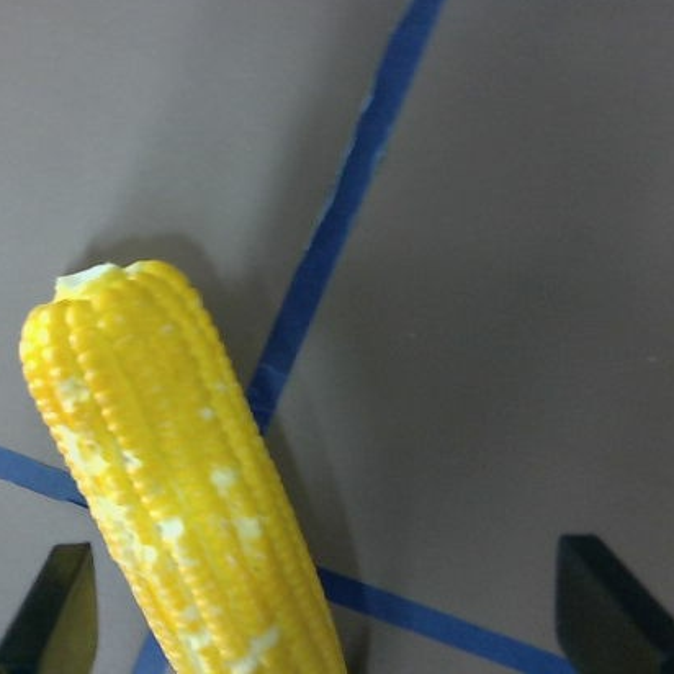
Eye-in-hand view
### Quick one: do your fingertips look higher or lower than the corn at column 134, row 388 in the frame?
lower

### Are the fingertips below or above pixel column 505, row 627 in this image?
above

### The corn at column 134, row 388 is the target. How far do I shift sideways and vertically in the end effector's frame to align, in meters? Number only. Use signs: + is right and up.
(-0.042, 0.031)

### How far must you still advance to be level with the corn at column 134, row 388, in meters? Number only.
0.019

